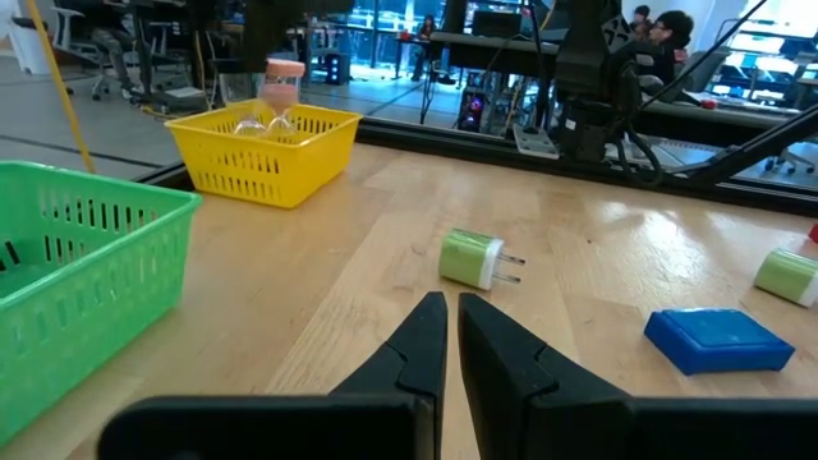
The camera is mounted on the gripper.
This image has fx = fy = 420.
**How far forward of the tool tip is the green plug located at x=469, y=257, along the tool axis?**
The forward offset of the green plug located at x=469, y=257 from the gripper's fingertips along the gripper's axis is 0.135 m.

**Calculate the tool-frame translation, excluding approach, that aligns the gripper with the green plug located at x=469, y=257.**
To center the green plug located at x=469, y=257 on the tool axis, the gripper moves 0.024 m to the right and 0.044 m down.

